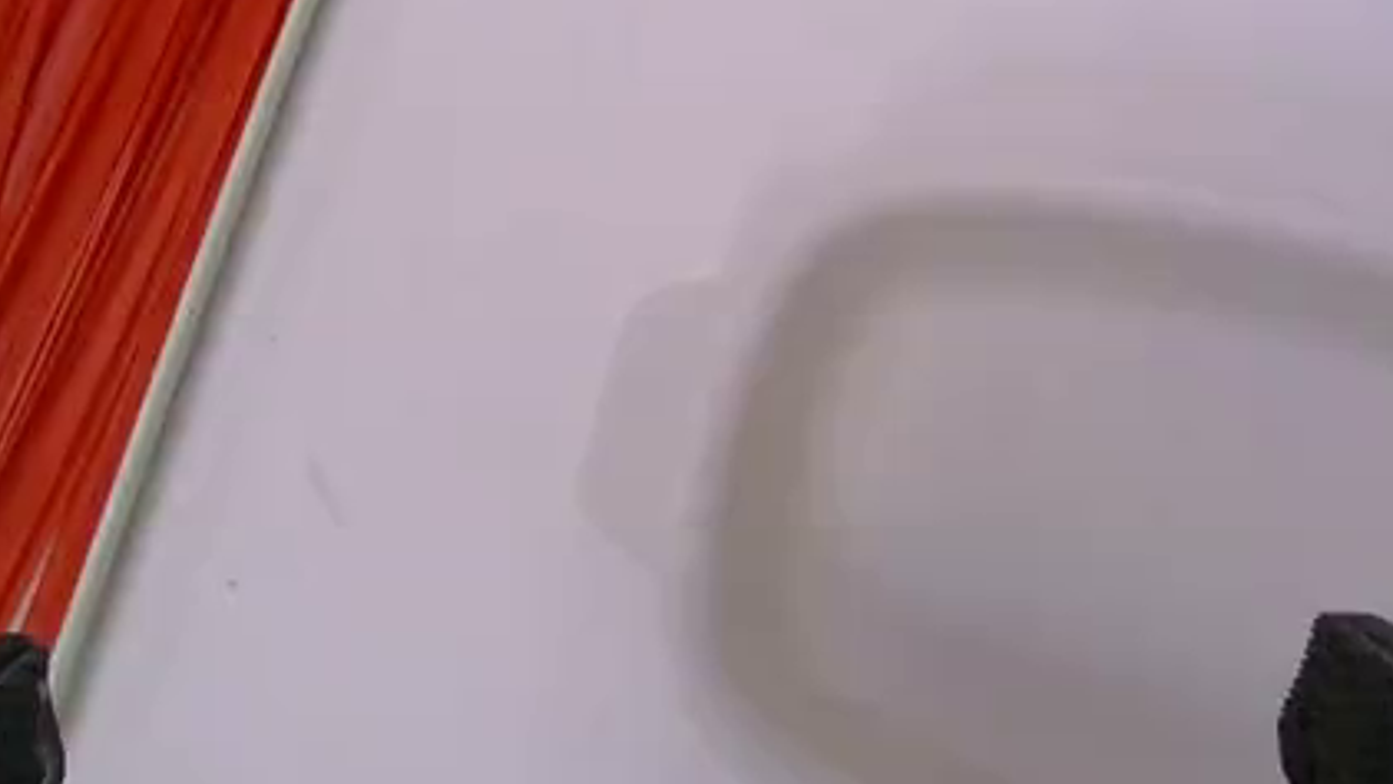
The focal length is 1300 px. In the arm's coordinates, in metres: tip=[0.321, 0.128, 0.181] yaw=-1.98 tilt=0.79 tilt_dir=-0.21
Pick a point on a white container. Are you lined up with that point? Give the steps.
White container: at (1169, 474)
Where the gripper would land, going straight down: (876, 660)
Gap right in the image ~ 0.069 m
Gap up in the image ~ 0.040 m
Image right, in the arm's axes = (cos(yaw), sin(yaw)) = (cos(-1.98), sin(-1.98)) = (-0.398, -0.917)
Image up, in the arm's axes = (-sin(yaw), cos(yaw)) = (0.917, -0.398)
Move = gap right * image right + gap up * image up = 0.069 * (-0.398, -0.917) + 0.040 * (0.917, -0.398) = (0.009, -0.079) m
New position = tip + move = (0.321, 0.128) + (0.009, -0.079) = (0.330, 0.049) m
Length of the move = sqrt(0.009**2 + (-0.079)**2) = 0.080 m
Lined up (within 0.02 m)? 0.080 >= 0.02, so no
